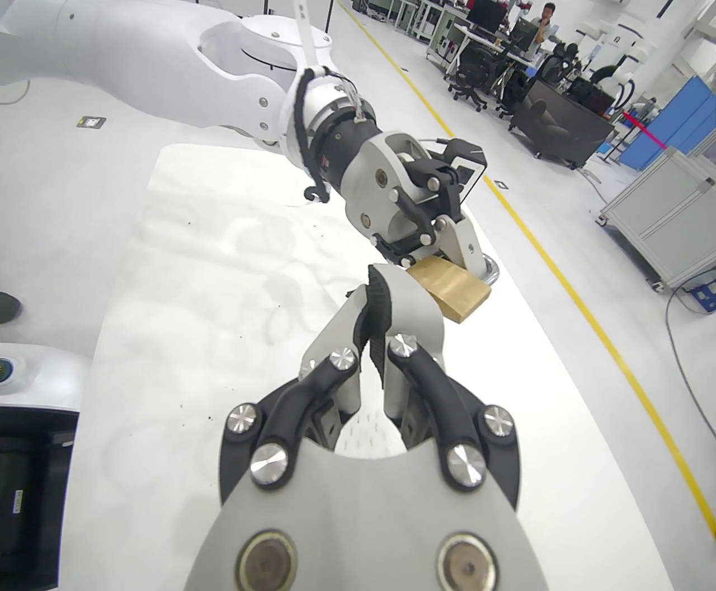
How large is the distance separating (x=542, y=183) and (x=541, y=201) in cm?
50.2

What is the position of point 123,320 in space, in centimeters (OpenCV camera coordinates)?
(-26.2, 4.2, 28.2)

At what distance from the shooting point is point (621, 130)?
4.837 m

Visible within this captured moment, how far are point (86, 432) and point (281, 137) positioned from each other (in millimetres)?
314

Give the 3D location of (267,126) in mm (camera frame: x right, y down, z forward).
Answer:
(-73, -126, 209)

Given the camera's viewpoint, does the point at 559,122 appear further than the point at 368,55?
No

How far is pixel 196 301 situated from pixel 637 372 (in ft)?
7.393

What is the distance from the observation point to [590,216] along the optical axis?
2647mm

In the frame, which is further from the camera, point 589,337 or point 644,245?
point 644,245

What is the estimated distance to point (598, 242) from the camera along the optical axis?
234.5 centimetres

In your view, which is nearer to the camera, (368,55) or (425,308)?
(425,308)

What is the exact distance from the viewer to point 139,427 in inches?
9.09

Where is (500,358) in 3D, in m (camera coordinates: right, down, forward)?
(0.205, 0.109, 0.378)

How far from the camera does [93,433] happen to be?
0.218m

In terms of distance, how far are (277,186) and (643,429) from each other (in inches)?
78.84

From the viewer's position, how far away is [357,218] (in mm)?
208

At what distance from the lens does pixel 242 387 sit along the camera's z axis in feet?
0.894

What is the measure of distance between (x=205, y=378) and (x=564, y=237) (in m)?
2.764

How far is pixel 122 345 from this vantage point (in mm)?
267

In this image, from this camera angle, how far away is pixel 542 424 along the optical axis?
0.331m

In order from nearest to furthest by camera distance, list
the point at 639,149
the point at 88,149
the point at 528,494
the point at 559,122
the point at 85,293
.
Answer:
1. the point at 528,494
2. the point at 85,293
3. the point at 88,149
4. the point at 559,122
5. the point at 639,149

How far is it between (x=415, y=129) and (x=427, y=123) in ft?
1.055

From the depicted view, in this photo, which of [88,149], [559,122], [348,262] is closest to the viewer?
[348,262]
